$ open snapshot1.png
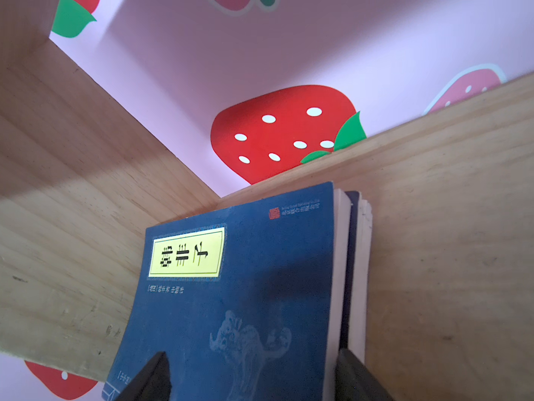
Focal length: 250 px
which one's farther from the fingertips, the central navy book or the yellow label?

yellow label

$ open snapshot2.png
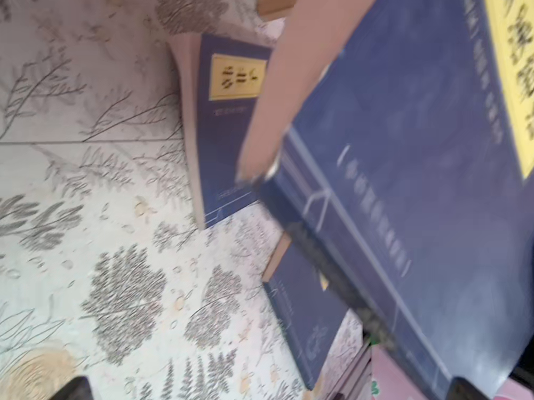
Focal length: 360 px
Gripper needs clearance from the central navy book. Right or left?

left

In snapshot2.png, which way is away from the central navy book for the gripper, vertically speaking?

down

